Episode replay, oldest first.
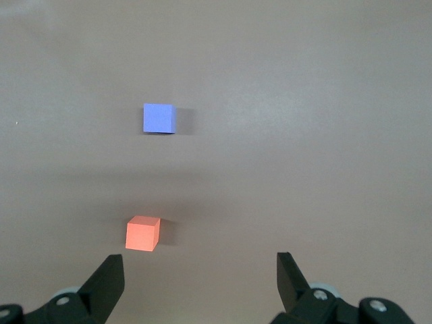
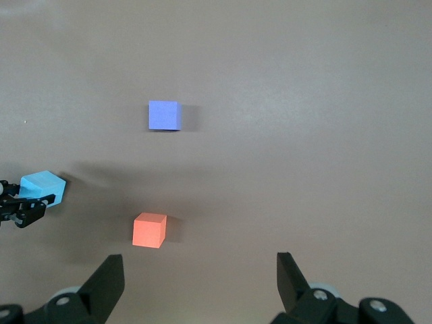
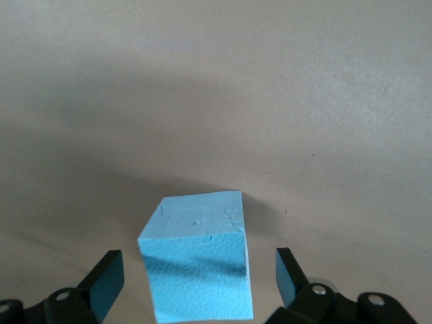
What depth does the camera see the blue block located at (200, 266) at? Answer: 14.2 centimeters
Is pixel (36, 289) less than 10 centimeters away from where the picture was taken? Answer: no
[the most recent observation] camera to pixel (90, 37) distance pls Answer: 17.3 centimeters
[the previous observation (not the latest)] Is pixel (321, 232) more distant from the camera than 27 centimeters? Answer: yes
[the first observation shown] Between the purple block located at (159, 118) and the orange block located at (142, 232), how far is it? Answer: 25.7 centimeters
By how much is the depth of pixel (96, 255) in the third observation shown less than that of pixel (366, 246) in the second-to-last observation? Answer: 41.2 centimeters
